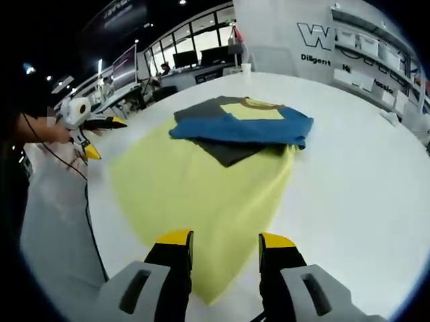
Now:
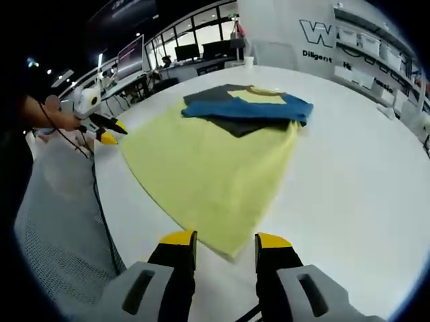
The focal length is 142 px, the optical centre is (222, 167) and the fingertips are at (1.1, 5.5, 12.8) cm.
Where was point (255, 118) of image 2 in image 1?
[246, 143]
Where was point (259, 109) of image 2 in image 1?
[252, 130]
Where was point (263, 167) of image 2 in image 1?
[253, 205]
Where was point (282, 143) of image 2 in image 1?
[277, 172]
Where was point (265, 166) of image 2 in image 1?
[256, 204]
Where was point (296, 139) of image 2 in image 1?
[293, 165]
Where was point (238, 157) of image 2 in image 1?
[225, 194]
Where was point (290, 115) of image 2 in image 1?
[286, 138]
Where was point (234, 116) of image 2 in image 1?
[223, 139]
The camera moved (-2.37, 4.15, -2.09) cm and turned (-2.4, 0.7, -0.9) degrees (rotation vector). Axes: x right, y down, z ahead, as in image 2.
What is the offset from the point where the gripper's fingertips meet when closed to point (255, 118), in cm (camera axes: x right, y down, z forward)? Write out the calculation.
In image 1: (246, 143)
Lens distortion: too large to triangulate
Estimated depth ~ 24.2 cm
Right of the camera ~ 5.9 cm
Down from the camera ~ -9.0 cm
Offset = (right, down, depth) - fingertips = (5.9, -9.0, 24.2) - (1.1, 5.5, 12.8) = (4.8, -14.5, 11.4) cm
If I closed now, would that point be between the fingertips? no
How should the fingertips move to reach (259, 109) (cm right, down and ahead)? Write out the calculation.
In image 1: (252, 130)
Lens distortion: too large to triangulate
Estimated depth ~ 26.8 cm
Right of the camera ~ 7.6 cm
Down from the camera ~ -12.1 cm
Offset = (right, down, depth) - fingertips = (7.6, -12.1, 26.8) - (1.1, 5.5, 12.8) = (6.5, -17.6, 14.0) cm
If I closed now, would that point be between the fingertips? no
